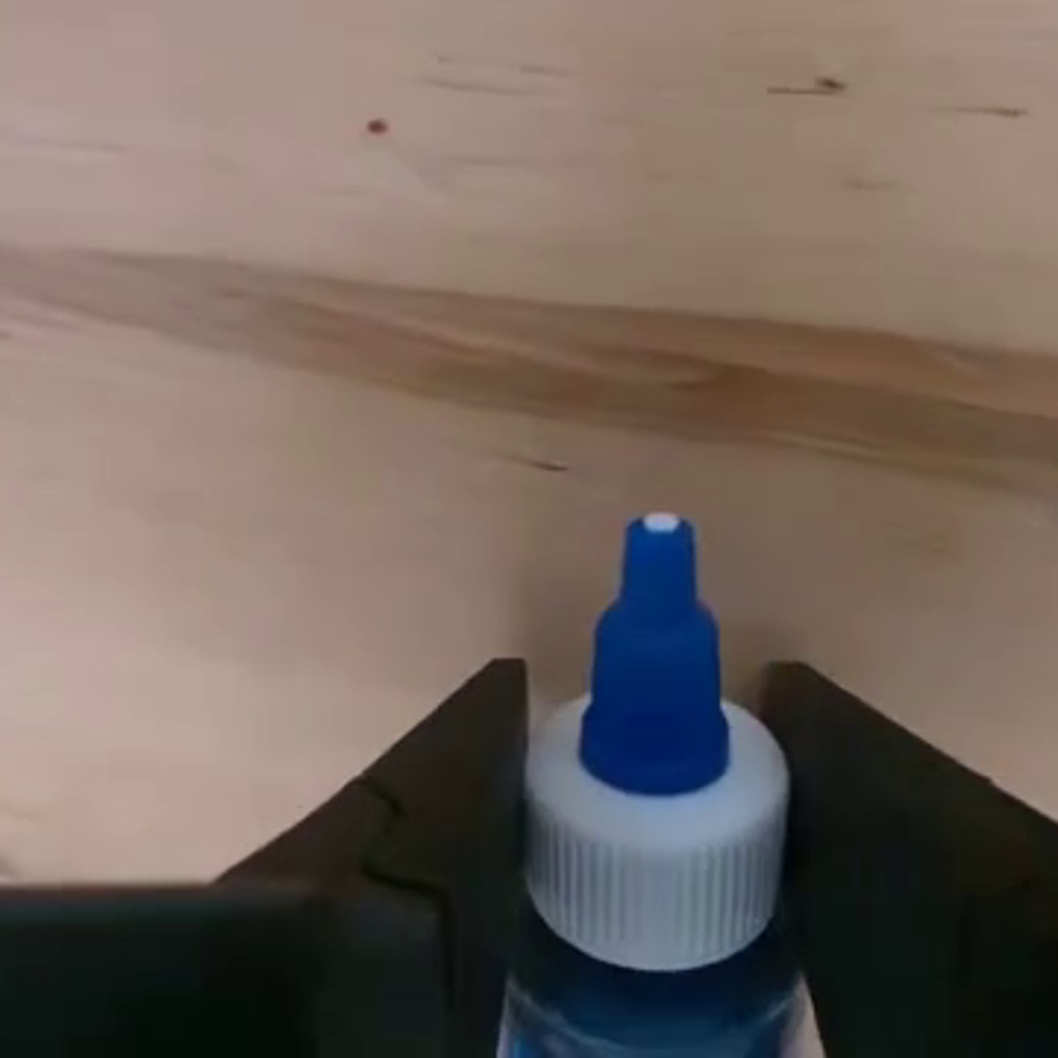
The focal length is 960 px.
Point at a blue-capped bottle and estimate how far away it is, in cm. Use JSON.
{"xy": [650, 771], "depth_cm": 8.3}
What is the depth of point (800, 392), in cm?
9.1
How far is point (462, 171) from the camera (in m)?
0.087
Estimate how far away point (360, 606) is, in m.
0.107
